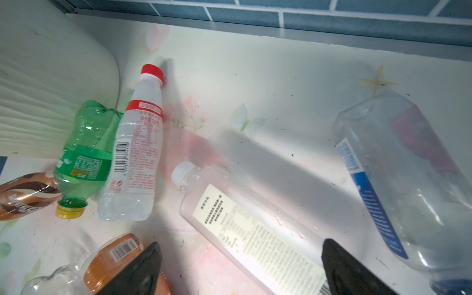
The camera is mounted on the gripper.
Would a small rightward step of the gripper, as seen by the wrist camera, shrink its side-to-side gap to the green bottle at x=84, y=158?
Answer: No
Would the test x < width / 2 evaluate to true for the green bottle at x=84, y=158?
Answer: Yes
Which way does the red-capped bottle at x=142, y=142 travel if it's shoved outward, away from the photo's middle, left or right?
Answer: Left
